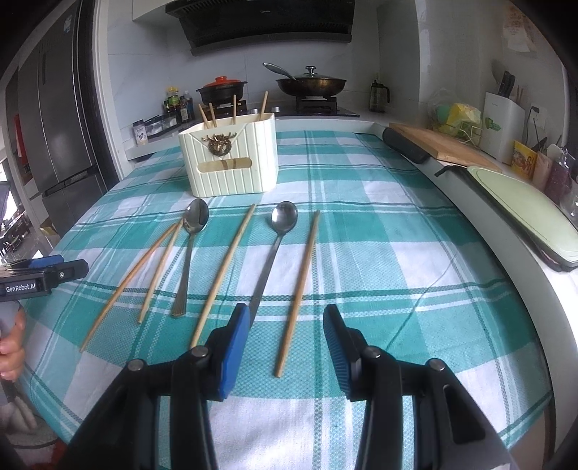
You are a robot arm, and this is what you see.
The spot at 401,176 vs the spot at 456,348: is the first one farther from the camera? (yes/no) Yes.
Tell me which of the spot at 445,240 and the spot at 343,121 sits nearer to the lens. The spot at 445,240.
Range to the spot at 171,207? No need to be exact. About 370 mm.
Depth-wise, which is further back, the spot at 202,184 or the spot at 201,92? The spot at 201,92.
